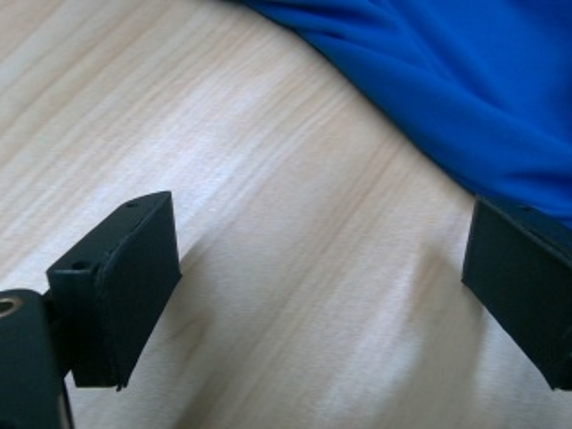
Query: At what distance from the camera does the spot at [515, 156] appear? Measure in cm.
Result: Approximately 10.0 cm
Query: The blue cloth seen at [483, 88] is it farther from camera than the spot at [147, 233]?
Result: Yes
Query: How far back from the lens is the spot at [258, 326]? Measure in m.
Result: Approximately 0.097 m
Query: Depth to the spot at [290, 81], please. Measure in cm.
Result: Approximately 13.0 cm
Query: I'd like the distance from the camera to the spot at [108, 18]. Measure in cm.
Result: Approximately 14.2 cm
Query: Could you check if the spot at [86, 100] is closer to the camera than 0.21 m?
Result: Yes
